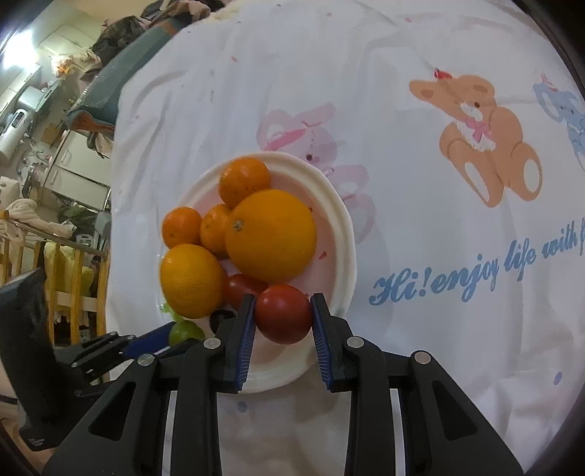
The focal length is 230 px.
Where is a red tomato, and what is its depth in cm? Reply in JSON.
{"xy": [283, 316], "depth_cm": 10.1}
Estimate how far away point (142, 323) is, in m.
0.218
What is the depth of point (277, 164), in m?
0.172
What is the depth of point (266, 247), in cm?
13.2
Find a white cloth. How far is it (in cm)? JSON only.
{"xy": [324, 81], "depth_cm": 18.7}
